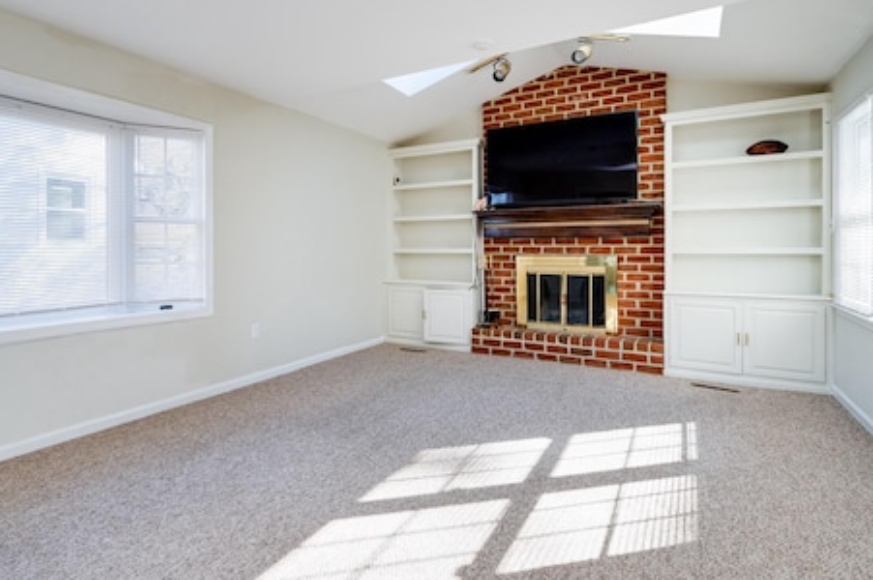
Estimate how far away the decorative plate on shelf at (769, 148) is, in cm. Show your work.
Edge pixels: (746, 149), (788, 146)
Real size ~ 33.8 cm
Size in the image = sqrt((788 - 746)**2 + (149 - 146)**2) = 42 px
Focal length ~ 520 px
Distance from the camera = focal length * real size / size in the image = 520 * 33.8 / 42 = 418.5 cm
